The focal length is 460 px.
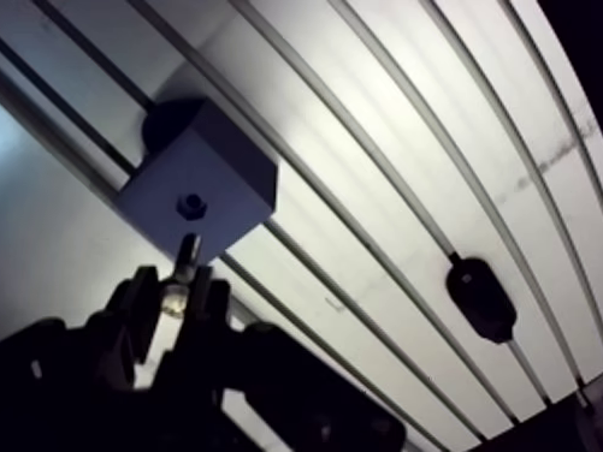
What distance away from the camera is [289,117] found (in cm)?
32.3

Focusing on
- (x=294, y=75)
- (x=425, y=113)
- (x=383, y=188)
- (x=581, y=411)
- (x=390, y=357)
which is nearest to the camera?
(x=294, y=75)

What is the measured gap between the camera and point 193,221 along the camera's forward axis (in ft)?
0.934

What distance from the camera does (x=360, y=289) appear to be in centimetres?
40.0

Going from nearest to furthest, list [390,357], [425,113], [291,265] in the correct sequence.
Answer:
[425,113], [291,265], [390,357]

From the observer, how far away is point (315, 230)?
0.370m

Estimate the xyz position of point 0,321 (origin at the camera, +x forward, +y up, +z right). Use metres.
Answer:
(0.407, -0.101, -0.318)

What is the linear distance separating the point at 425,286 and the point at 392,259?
0.045 metres

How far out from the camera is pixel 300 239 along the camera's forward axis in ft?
1.226

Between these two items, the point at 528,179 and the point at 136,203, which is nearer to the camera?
the point at 136,203

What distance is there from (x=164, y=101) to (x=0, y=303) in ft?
0.918

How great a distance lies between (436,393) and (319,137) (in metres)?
0.327

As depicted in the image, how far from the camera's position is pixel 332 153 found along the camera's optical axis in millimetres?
337

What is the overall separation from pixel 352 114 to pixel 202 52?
4.47 inches

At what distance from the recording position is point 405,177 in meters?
0.347

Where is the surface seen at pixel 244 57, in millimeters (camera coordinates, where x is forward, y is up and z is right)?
(301, 116, -37)

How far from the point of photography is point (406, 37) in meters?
0.294

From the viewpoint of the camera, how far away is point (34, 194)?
33.4cm

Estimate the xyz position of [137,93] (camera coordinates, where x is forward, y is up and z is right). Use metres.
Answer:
(0.316, 0.099, -0.119)

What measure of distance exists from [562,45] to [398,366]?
337 mm

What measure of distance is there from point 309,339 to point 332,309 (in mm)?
44

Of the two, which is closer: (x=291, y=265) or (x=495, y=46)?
(x=495, y=46)
